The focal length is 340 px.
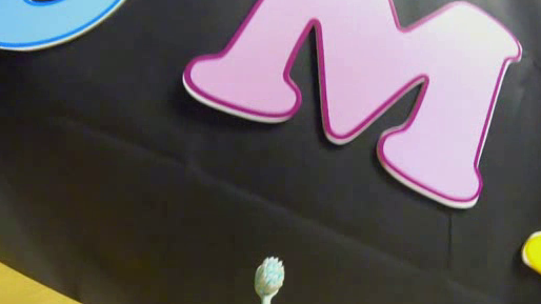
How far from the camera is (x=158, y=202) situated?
350mm

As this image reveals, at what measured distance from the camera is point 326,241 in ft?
1.146

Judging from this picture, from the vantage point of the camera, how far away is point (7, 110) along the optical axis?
0.336 meters

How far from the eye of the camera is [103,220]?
0.356m

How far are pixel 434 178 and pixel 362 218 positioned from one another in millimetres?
99

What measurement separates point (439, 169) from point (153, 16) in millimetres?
369

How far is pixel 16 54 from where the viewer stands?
322 millimetres

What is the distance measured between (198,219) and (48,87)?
0.841ft

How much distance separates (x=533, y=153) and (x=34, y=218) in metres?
0.674

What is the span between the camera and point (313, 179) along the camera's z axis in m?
0.345

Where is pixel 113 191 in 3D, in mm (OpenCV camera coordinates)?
(-178, 44, 351)

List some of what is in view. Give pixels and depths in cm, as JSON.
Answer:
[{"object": "black cloth wall", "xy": [121, 195], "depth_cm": 35.1}]

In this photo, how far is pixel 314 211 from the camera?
34.8 centimetres

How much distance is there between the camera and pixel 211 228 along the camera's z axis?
0.351 metres

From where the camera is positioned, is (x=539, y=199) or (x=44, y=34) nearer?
(x=44, y=34)

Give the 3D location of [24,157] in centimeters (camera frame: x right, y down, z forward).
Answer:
(-30.6, -1.4, 34.6)
